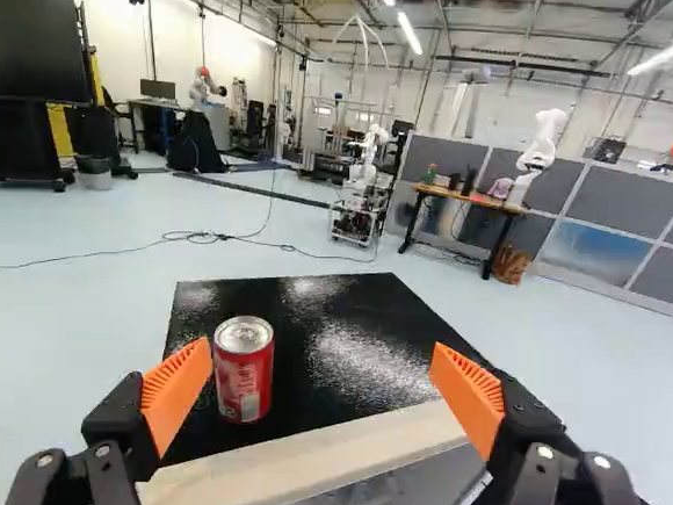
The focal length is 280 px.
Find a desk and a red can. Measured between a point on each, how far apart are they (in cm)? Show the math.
Desk: at (464, 197), depth ≈ 267.4 cm
Red can: at (245, 370), depth ≈ 29.8 cm
Gap in the image plane ≈ 173.0 cm
Depth gap = 267.4 - 29.8 = 237.6 cm
Straight-line distance = sqrt(gap in the image plane^2 + depth gap^2) = sqrt(173.0^2 + 237.6^2) = 293.9 cm
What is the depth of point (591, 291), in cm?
299.8
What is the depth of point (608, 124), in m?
6.04
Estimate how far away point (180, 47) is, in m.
5.84
